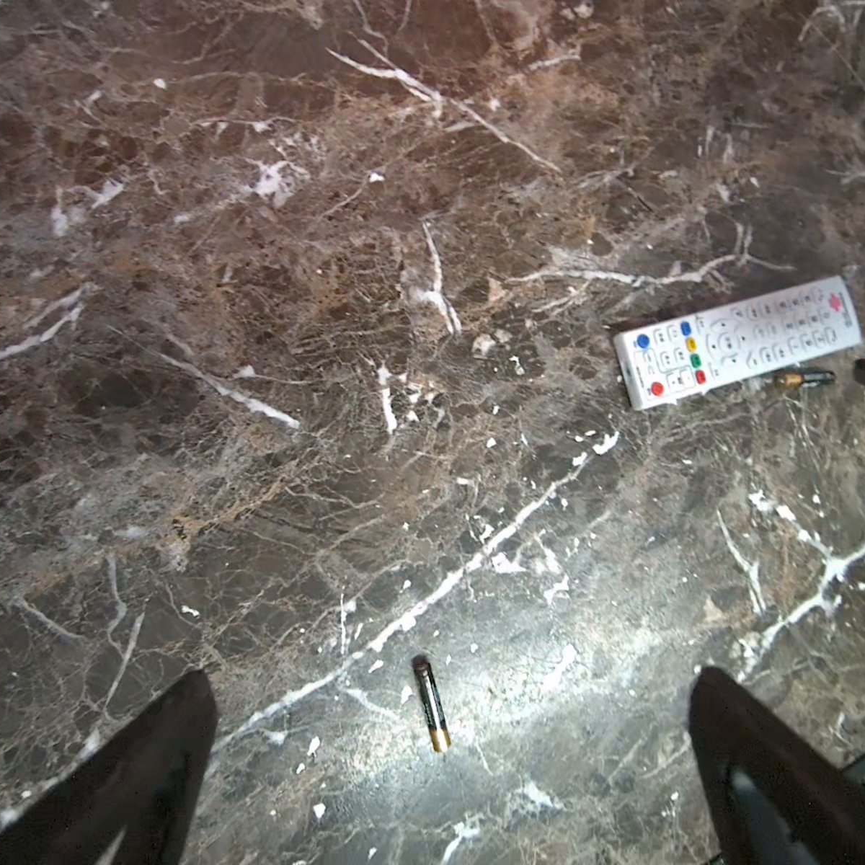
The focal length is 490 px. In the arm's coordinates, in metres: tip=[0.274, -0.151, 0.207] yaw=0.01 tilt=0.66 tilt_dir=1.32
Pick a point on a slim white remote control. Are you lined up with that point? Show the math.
Slim white remote control: pixel (686, 355)
Spot straight below the gripper: (377, 570)
Offset right in the image ≈ 0.201 m
Offset up in the image ≈ 0.126 m
Image right, in the arm's axes = (cos(yaw), sin(yaw)) = (cos(0.01), sin(0.01)) = (1.000, 0.010)
Image up, in the arm's axes = (-sin(yaw), cos(yaw)) = (-0.010, 1.000)
Move = offset right × image right + offset up × image up = 0.201 × (1.000, 0.010) + 0.126 × (-0.010, 1.000) = (0.200, 0.128) m
New position = tip + move = (0.274, -0.151) + (0.200, 0.128) = (0.474, -0.023) m
Length of the move = √(0.200² + 0.128²) = 0.237 m
Lined up (within 0.02 m)? 0.237 ≥ 0.02, so no
